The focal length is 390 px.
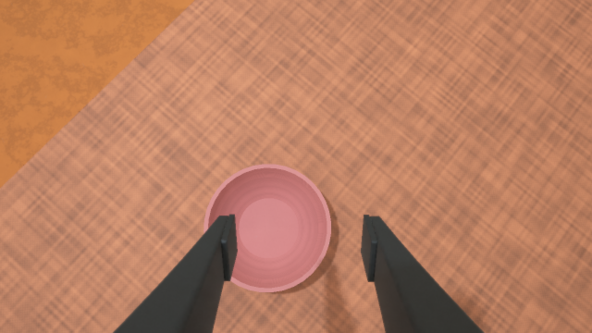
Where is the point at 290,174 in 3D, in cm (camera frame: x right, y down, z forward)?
(-0.4, 0.6, 29.4)

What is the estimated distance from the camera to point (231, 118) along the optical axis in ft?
1.09

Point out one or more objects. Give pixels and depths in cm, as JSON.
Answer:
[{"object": "bowl", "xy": [273, 226], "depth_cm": 31.2}]

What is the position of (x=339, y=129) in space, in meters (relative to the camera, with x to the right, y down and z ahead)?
(0.037, -0.031, 0.334)

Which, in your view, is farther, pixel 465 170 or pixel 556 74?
pixel 556 74

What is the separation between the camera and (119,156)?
1.051ft

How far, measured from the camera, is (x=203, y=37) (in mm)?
344

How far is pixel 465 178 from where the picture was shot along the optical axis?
0.33m

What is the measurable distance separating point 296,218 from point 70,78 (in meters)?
1.09

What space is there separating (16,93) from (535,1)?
1265mm

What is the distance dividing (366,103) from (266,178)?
0.364 feet

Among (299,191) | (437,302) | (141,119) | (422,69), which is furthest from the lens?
(422,69)

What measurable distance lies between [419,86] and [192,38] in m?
0.20

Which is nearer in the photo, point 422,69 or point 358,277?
point 358,277

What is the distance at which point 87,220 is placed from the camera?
310 mm

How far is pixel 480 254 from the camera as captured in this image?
320mm

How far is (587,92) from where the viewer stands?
353 mm

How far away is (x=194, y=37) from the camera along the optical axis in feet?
1.13
